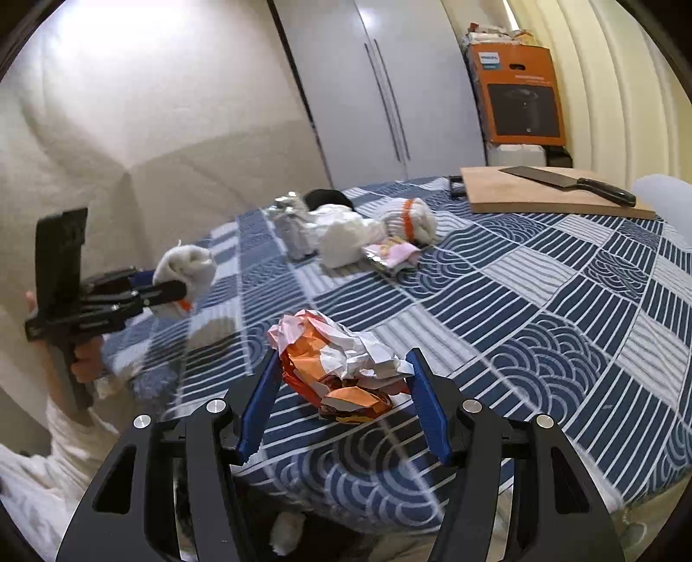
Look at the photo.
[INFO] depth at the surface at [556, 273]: 18.5cm
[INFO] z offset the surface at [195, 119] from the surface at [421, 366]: 46.5cm
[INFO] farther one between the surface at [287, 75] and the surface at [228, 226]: the surface at [287, 75]
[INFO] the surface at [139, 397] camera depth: 20.3cm
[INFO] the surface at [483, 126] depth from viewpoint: 109.3cm
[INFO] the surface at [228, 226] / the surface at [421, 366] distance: 69.0cm
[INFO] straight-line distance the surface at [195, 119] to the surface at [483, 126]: 137.1cm
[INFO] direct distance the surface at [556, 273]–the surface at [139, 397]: 43.0cm
